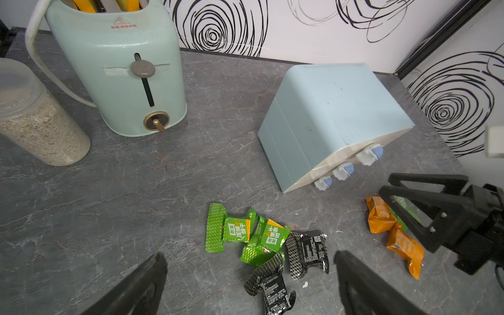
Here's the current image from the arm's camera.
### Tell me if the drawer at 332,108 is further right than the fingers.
Yes.

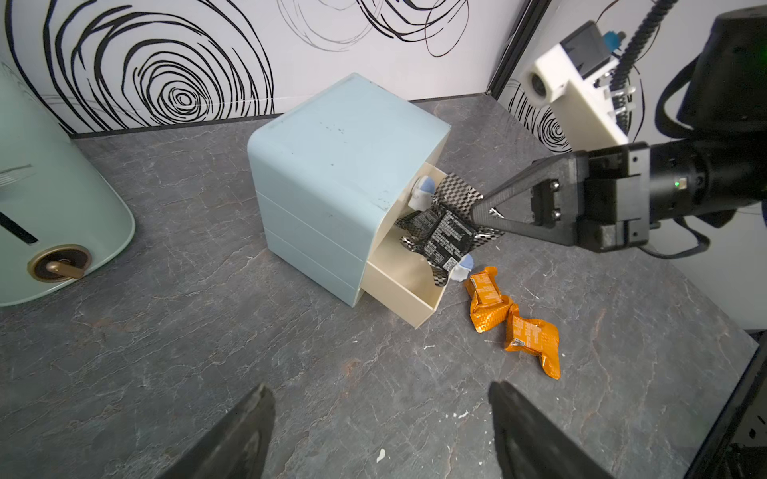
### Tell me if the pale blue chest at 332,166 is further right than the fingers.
No.

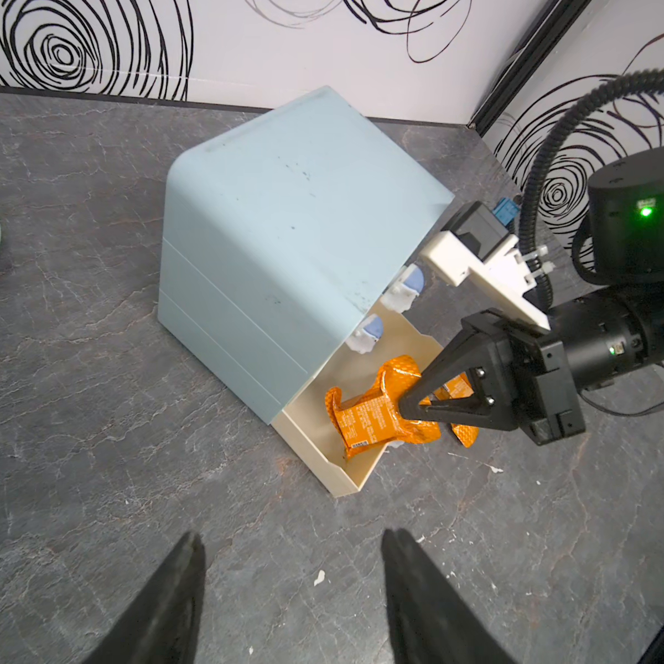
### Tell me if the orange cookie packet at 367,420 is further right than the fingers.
Yes.

